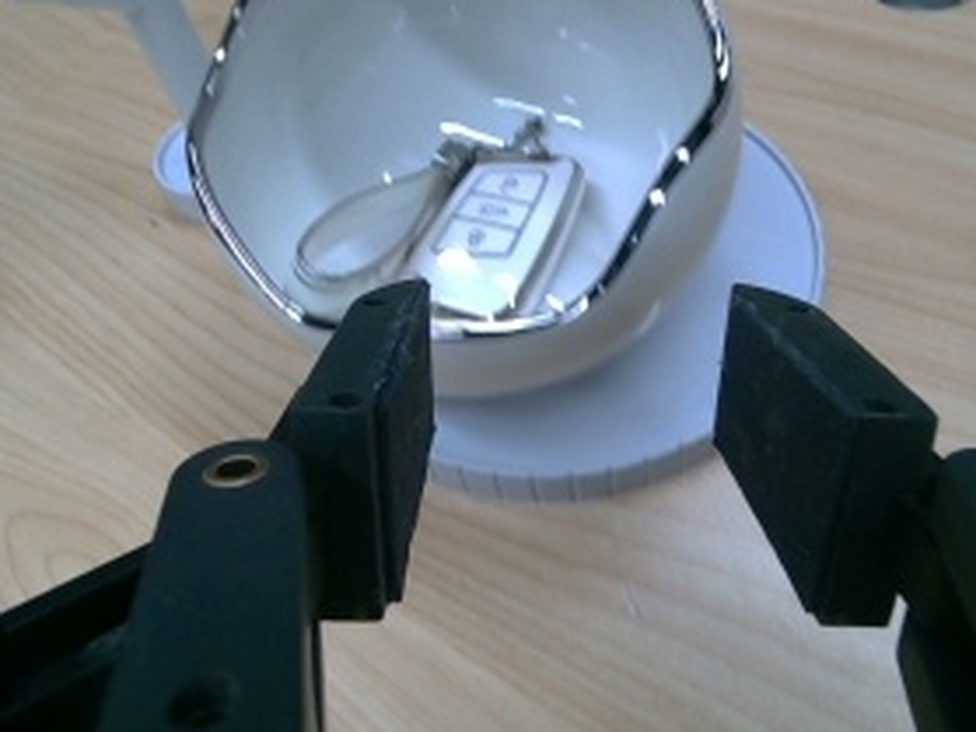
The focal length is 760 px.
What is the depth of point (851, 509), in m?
0.077
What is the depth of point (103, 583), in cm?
6.6
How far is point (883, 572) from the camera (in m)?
0.079
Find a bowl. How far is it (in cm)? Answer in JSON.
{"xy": [463, 124], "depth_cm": 24.1}
